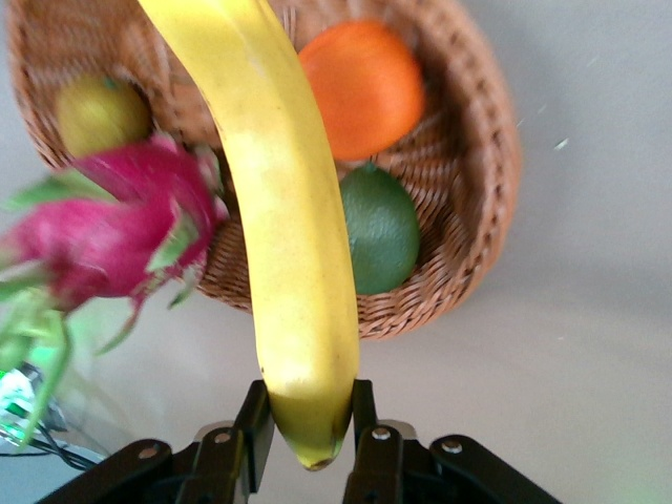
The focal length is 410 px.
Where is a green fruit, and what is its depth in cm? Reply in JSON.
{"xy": [379, 231], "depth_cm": 23.5}
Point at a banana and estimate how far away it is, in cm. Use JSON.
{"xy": [284, 209], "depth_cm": 12.2}
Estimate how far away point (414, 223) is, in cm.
24.3
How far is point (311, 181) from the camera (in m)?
0.122
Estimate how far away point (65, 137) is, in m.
0.279
